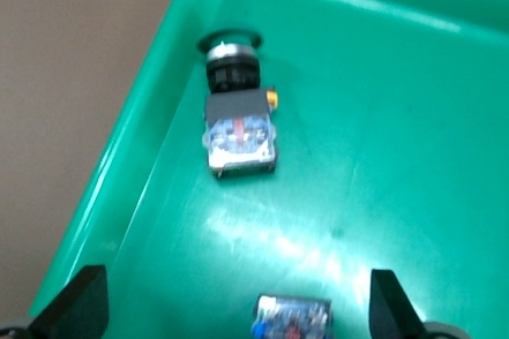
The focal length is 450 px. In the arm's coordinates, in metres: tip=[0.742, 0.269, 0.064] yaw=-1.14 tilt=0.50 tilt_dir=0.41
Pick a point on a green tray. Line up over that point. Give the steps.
Green tray: pixel (449, 114)
Spot straight below the gripper: (249, 285)
Offset right in the image ≈ 0.116 m
Offset up in the image ≈ 0.091 m
Image right, in the arm's axes = (cos(yaw), sin(yaw)) = (cos(-1.14), sin(-1.14)) = (0.418, -0.909)
Image up, in the arm's axes = (-sin(yaw), cos(yaw)) = (0.909, 0.418)
Move = offset right · image right + offset up · image up = 0.116 · (0.418, -0.909) + 0.091 · (0.909, 0.418) = (0.131, -0.067) m
Goal = tip + move = (0.742, 0.269) + (0.131, -0.067) = (0.873, 0.202) m
Length of the move = √(0.131² + (-0.067)²) = 0.147 m
Lined up to begin with (within 0.02 m)? 0.147 ≥ 0.02, so no
